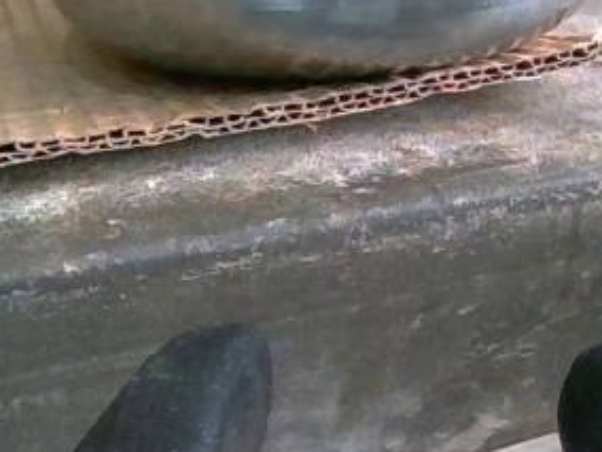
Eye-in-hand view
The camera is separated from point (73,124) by 185 mm.
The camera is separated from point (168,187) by 177 mm.
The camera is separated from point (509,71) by 204 mm.
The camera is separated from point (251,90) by 197 mm.
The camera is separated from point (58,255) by 158 mm.
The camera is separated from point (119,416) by 78 mm.
